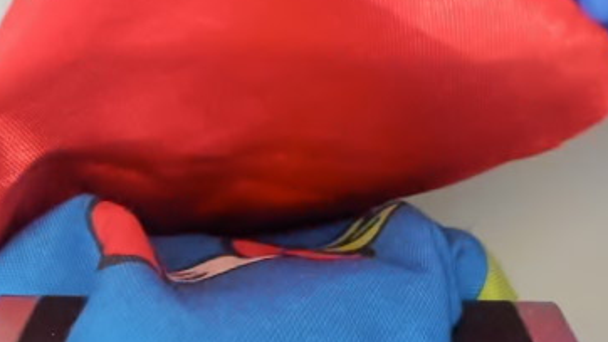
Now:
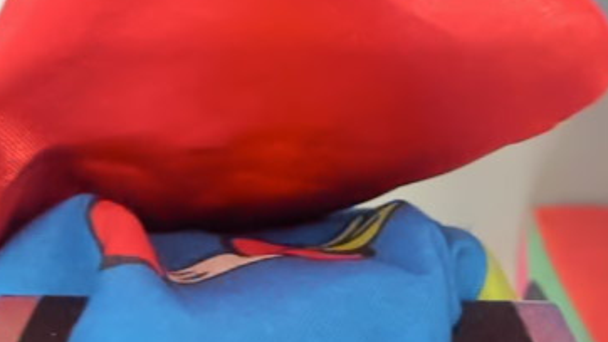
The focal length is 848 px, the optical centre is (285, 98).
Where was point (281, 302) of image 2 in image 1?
moved
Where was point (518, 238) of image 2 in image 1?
out of view
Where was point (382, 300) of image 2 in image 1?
moved
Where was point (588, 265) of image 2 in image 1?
out of view
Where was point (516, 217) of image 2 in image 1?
out of view
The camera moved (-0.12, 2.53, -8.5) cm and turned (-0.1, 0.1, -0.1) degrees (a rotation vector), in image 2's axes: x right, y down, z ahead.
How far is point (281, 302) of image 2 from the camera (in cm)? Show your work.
Match in image 1: it moved, so can't triangulate
Depth by eye ~ 9.3 cm
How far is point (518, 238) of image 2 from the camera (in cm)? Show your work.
Match in image 1: out of view, so can't triangulate
Depth by eye ~ 25.9 cm
